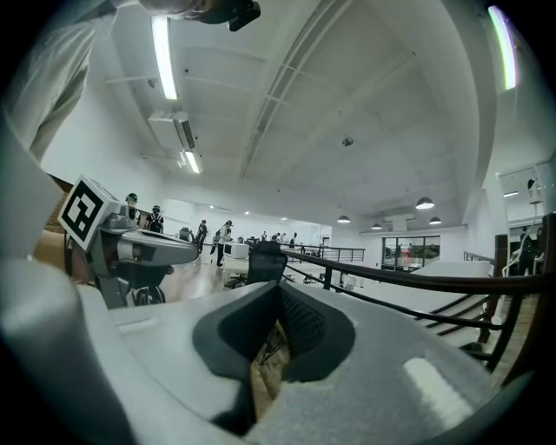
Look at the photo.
distance from pixel (293, 143) to pixel (330, 196) (meters)	3.02
depth difference (pixel (297, 229) farther than pixel (200, 223)) (meters)	0.83
sensor-to-pixel (294, 116) distance (meters)	2.23
pixel (311, 209) z distance from camera (meters)	5.13
pixel (176, 281) depth estimate (meters)	2.35
true distance pixel (294, 116) to pixel (176, 281) (meters)	4.32
pixel (330, 196) observed depth (meters)	5.24
depth at pixel (293, 143) (meters)	3.03
